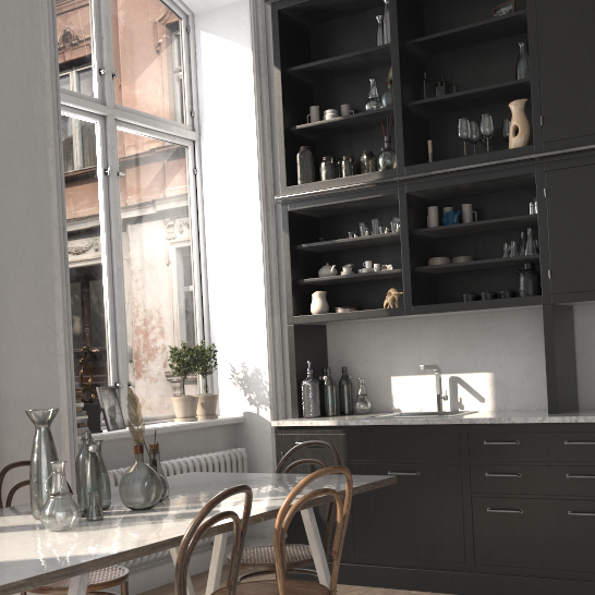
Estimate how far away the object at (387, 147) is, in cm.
566.7
